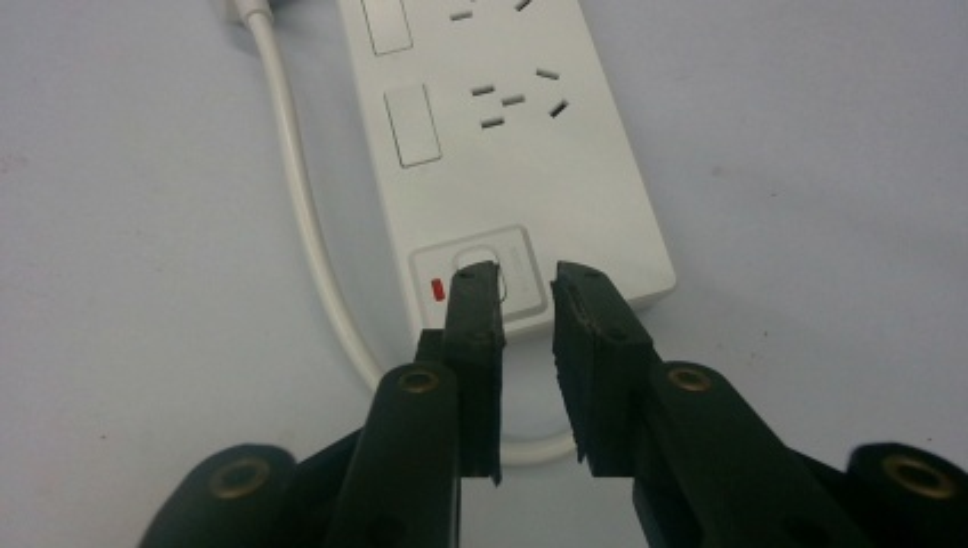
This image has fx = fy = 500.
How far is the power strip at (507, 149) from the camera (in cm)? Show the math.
Actual span ≈ 8.2 cm
Edge pixels: (378, 179), (621, 123)
Apparent span = sqrt((621 - 378)^2 + (179 - 123)^2) = 249 px
Depth = focal length * actual span / apparent span = 500 * 8.2 / 249 = 16.5 cm
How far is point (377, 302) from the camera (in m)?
0.18
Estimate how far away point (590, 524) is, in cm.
16.1
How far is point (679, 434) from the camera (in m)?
0.06
